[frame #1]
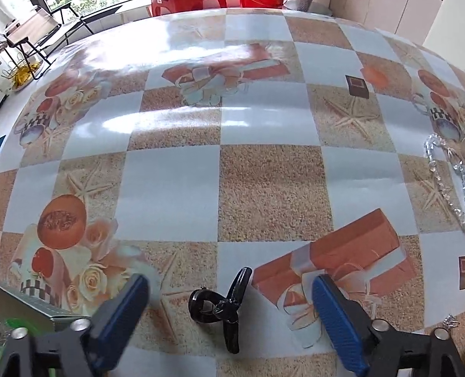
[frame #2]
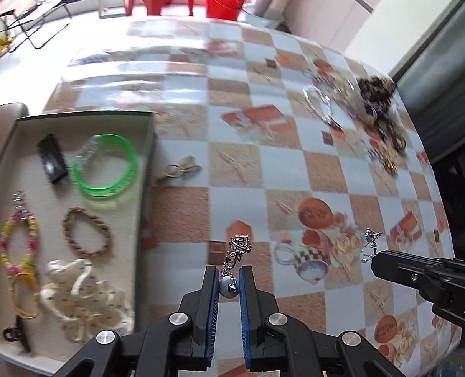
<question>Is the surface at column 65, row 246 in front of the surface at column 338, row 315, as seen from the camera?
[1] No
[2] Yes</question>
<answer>[2] Yes</answer>
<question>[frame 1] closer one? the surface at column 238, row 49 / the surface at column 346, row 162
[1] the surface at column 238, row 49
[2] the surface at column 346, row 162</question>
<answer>[2] the surface at column 346, row 162</answer>
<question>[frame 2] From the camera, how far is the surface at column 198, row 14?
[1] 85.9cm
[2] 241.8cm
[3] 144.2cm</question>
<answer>[3] 144.2cm</answer>
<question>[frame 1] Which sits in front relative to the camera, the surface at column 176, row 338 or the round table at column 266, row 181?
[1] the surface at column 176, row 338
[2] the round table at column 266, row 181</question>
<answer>[1] the surface at column 176, row 338</answer>
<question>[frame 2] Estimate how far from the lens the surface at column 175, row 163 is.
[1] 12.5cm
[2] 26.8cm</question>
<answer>[2] 26.8cm</answer>
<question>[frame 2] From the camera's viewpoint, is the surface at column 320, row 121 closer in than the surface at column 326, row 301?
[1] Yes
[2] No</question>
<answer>[2] No</answer>
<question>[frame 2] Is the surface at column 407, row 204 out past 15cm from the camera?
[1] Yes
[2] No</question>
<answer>[1] Yes</answer>
